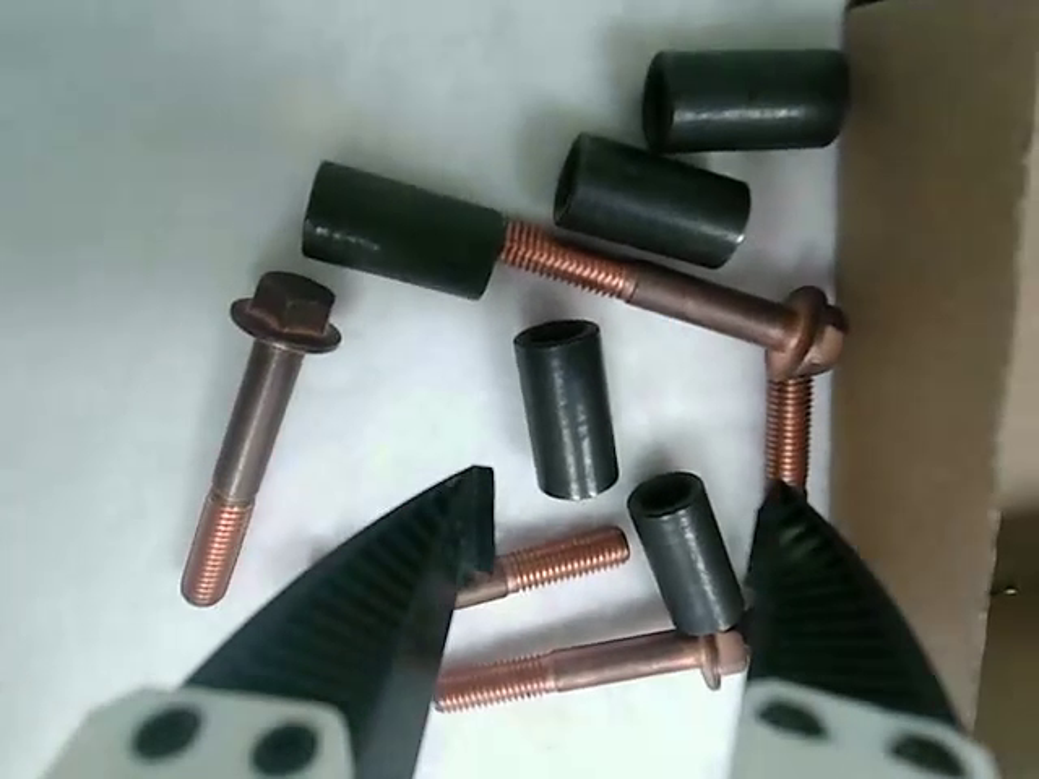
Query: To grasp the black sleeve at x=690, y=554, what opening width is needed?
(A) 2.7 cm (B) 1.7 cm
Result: B
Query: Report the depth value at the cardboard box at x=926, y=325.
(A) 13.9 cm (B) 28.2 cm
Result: A
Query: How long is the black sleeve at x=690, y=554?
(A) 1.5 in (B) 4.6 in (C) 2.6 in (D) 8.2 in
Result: A
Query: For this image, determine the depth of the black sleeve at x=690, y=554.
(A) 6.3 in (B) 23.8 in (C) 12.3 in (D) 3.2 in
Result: A
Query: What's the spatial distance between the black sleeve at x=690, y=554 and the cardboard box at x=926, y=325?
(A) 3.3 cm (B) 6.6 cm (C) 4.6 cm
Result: B
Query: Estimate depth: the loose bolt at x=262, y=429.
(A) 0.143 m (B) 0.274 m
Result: A
